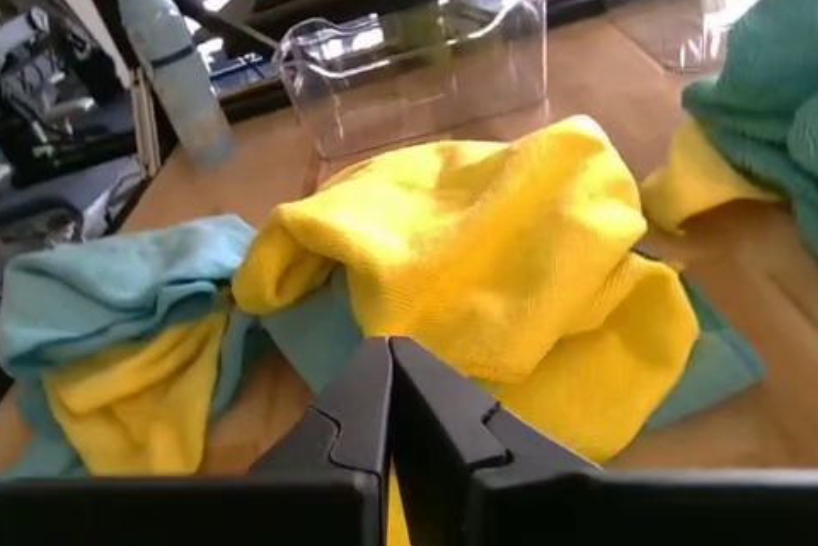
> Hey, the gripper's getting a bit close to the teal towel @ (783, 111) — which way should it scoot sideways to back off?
left
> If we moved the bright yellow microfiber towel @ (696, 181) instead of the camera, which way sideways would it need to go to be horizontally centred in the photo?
left
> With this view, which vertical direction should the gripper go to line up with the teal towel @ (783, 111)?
up
